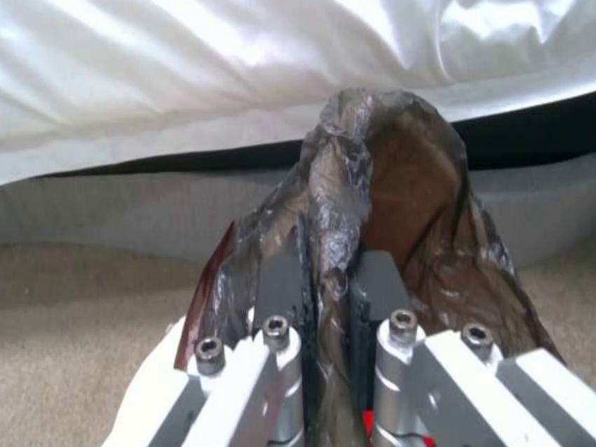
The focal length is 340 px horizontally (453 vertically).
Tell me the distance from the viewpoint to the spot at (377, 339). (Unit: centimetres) I'd estimate 9.7 centimetres.
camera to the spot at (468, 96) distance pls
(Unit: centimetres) Approximately 45.0 centimetres.
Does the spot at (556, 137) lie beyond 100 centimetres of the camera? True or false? false
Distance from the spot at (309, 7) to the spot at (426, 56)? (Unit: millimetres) roughly 150 millimetres
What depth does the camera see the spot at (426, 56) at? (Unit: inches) Roughly 15.9 inches from the viewpoint.
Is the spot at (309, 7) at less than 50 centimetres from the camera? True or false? true
